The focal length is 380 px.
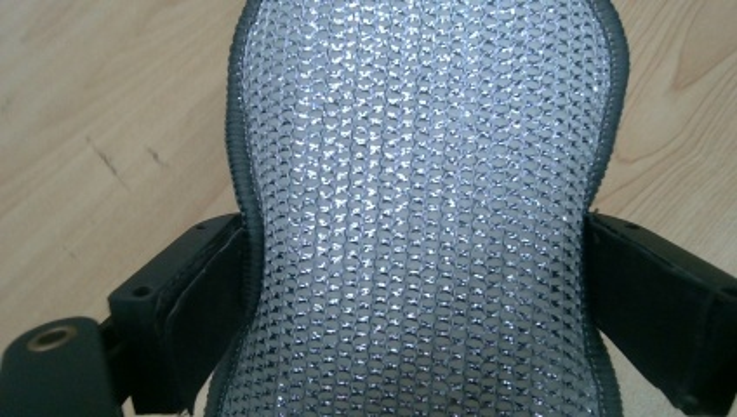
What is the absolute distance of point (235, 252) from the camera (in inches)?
3.23

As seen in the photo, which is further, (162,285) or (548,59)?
(548,59)

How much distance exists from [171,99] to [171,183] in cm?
4.6

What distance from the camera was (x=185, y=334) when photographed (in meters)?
0.07

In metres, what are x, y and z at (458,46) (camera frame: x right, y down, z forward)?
(0.020, -0.036, 0.083)

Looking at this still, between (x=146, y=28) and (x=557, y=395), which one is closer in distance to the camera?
(x=557, y=395)

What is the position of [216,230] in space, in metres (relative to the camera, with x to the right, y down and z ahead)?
(-0.032, 0.005, 0.080)

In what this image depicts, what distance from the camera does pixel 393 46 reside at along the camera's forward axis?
0.08 metres

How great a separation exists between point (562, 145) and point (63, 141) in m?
0.24

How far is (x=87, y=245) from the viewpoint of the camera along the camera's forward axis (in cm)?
18.8

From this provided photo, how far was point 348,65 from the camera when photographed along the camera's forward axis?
3.26 inches

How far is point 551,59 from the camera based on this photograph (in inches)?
3.26

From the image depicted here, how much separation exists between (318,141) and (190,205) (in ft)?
0.42

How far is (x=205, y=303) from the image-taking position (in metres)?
0.07

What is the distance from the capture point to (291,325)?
82 millimetres

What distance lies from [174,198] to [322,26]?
140mm

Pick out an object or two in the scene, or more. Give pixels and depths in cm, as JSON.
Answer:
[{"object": "insole", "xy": [426, 174], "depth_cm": 8.2}]

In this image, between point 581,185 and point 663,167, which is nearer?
point 581,185
